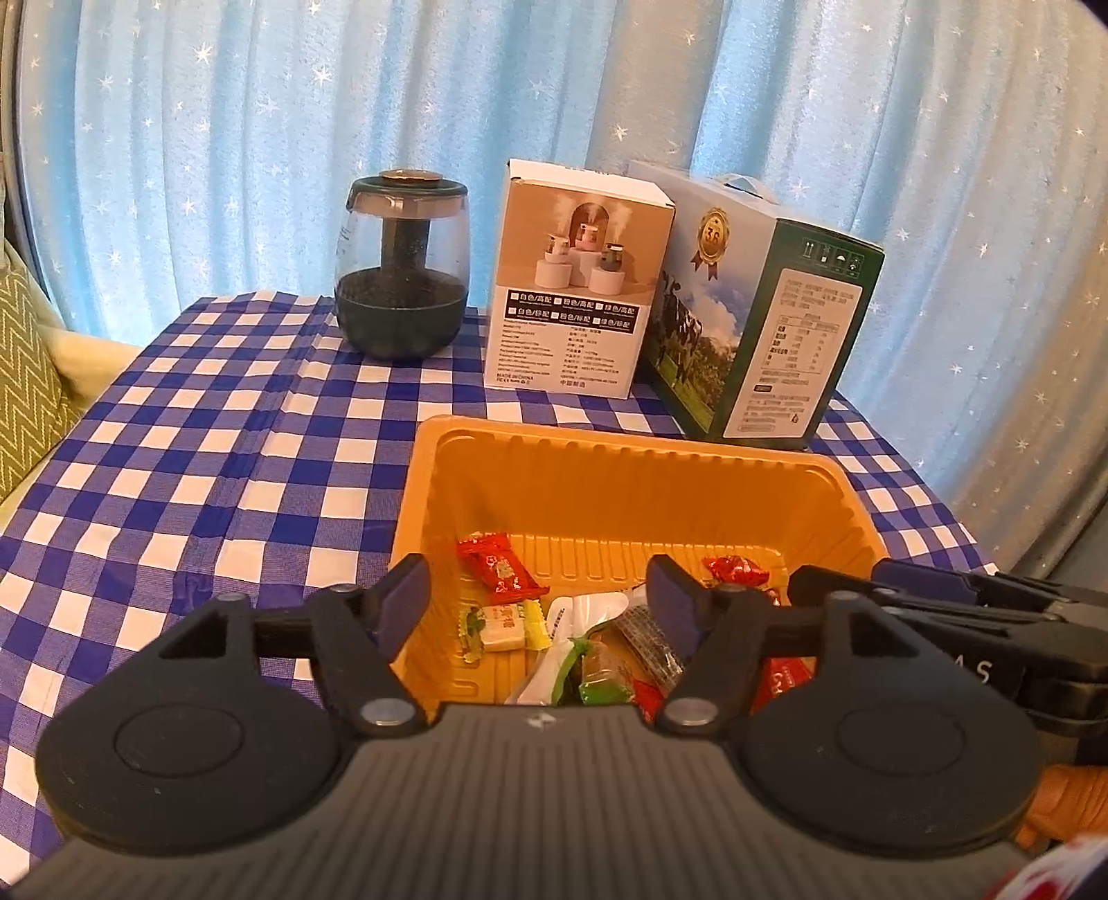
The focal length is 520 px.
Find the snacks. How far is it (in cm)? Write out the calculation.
Position in the image: (501, 568)
Opposite edges: (481, 582), (517, 556)
Span in the image = sqrt((517 - 481)**2 + (582 - 556)**2) = 44 px
Actual span ~ 2.4 cm
Depth = focal length * actual span / span in the image = 520 * 2.4 / 44 = 28.4 cm
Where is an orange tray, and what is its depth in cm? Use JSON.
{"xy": [623, 454], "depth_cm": 28.9}
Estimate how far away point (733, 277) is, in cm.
35.5
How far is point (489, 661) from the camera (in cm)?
24.1
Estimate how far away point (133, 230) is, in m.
0.707
